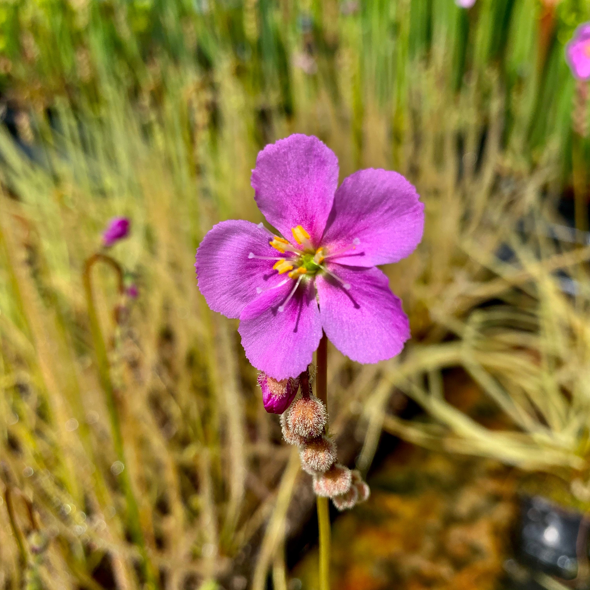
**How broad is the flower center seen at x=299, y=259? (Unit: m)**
0.011 m.

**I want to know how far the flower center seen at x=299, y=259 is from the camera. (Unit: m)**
0.074 m.

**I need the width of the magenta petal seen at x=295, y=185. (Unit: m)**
0.009 m.

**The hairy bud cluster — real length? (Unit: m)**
0.013 m.

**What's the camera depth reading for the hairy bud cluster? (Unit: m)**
0.066 m.

